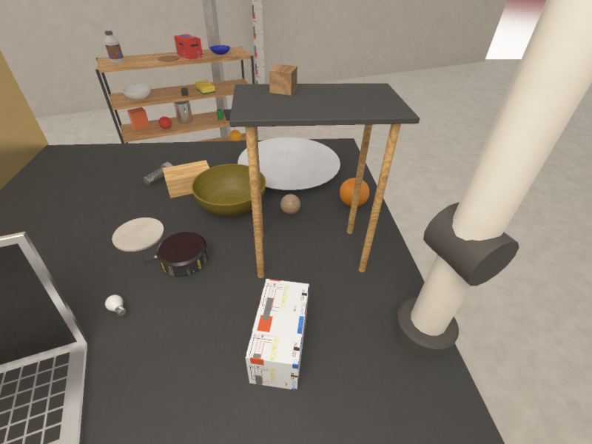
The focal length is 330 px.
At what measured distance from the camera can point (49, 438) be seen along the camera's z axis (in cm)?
37.0

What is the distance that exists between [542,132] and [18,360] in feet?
2.105

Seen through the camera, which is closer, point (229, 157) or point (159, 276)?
point (159, 276)

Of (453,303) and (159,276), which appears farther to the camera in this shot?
(159,276)

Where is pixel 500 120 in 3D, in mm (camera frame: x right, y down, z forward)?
(173, -85, 275)

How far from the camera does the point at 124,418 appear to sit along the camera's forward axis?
398 mm

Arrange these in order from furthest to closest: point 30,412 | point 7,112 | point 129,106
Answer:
point 129,106
point 7,112
point 30,412

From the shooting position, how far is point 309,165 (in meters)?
0.851

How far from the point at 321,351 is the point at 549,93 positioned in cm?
39.3

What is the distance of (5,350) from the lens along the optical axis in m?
0.417

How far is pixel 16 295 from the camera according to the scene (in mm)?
389

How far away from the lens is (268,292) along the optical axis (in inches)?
18.04

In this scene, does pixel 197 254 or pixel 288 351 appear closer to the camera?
pixel 288 351

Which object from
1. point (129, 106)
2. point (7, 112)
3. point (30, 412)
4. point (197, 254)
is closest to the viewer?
point (30, 412)

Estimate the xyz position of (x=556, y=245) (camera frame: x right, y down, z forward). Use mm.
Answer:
(1490, 133, 1857)

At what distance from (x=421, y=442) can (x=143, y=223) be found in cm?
59.7

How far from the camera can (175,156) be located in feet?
2.882

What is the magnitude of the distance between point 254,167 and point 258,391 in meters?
0.292

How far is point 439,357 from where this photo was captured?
1.513 ft

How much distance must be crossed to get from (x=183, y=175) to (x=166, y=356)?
40.0cm

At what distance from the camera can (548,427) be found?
3.771ft

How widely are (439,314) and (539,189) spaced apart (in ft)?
7.998

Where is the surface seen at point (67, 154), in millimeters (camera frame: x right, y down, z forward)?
(-614, -182, 875)
